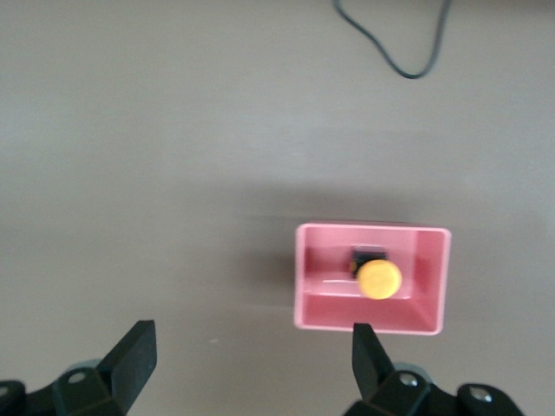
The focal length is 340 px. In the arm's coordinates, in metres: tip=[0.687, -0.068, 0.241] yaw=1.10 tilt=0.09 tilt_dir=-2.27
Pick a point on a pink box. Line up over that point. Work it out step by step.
Pink box: at (330, 302)
Where the gripper would land: (286, 239)
Gap right in the image ≈ 0.052 m
Gap up in the image ≈ -0.072 m
Image right, in the arm's axes = (cos(yaw), sin(yaw)) = (cos(1.10), sin(1.10)) = (0.454, 0.891)
Image up, in the arm's axes = (-sin(yaw), cos(yaw)) = (-0.891, 0.454)
Move = gap right × image right + gap up × image up = 0.052 × (0.454, 0.891) + (-0.072) × (-0.891, 0.454) = (0.088, 0.014) m
New position = tip + move = (0.687, -0.068) + (0.088, 0.014) = (0.775, -0.054) m
Distance to move = √(0.088² + 0.014²) = 0.089 m
Already lined up (within 0.02 m)? 0.089 ≥ 0.02, so no
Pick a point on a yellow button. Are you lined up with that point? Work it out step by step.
Yellow button: at (378, 276)
Where the gripper would land: (286, 239)
Gap right in the image ≈ 0.092 m
Gap up in the image ≈ -0.020 m
Image right, in the arm's axes = (cos(yaw), sin(yaw)) = (cos(1.10), sin(1.10)) = (0.454, 0.891)
Image up, in the arm's axes = (-sin(yaw), cos(yaw)) = (-0.891, 0.454)
Move = gap right × image right + gap up × image up = 0.092 × (0.454, 0.891) + (-0.020) × (-0.891, 0.454) = (0.060, 0.073) m
New position = tip + move = (0.687, -0.068) + (0.060, 0.073) = (0.747, 0.005) m
Distance to move = √(0.060² + 0.073²) = 0.094 m
Lined up (within 0.02 m)? 0.094 ≥ 0.02, so no
